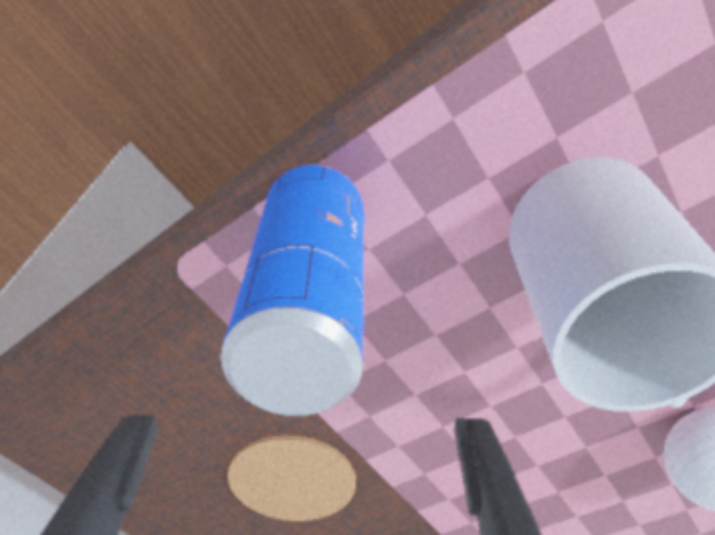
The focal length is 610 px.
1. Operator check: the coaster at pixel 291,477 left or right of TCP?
left
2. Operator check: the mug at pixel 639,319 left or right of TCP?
right
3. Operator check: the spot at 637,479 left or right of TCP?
right
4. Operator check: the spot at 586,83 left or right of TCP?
right
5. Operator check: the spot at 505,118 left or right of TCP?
right
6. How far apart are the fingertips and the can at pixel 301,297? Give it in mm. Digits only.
92
